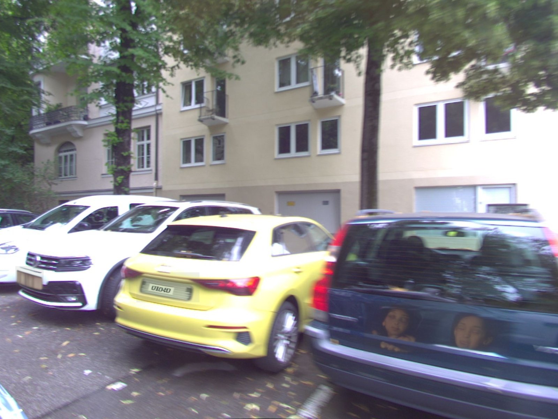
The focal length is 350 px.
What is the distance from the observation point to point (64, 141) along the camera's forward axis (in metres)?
22.4

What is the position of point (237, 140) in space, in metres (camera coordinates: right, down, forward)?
(-1.88, -3.04, 15.67)

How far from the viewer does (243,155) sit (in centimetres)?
1553

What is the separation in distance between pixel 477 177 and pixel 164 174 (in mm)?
13888

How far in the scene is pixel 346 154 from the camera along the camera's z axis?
524 inches

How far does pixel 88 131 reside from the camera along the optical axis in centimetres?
2115

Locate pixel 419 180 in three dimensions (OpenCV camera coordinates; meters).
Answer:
(4.78, -0.95, 12.12)

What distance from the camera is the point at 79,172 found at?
21568 mm

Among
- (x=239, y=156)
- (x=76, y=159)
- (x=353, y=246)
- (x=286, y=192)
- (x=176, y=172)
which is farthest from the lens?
(x=76, y=159)

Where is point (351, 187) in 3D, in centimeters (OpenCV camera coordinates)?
(269, -80, 1323)

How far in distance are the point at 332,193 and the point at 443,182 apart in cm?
391

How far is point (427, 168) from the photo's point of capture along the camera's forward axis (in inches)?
472

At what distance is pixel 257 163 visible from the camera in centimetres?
1517

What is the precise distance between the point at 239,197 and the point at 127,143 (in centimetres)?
589

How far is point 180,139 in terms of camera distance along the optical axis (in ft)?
56.7

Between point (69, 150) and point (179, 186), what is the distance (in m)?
10.9

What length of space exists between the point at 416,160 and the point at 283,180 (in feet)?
16.8

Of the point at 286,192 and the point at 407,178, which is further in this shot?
the point at 286,192

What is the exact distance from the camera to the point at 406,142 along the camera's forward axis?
12328mm

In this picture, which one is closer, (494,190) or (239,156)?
(494,190)

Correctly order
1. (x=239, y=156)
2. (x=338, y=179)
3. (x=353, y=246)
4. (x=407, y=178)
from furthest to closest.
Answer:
(x=239, y=156) > (x=338, y=179) > (x=407, y=178) > (x=353, y=246)

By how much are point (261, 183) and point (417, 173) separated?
6.21m

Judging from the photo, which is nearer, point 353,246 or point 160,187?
point 353,246
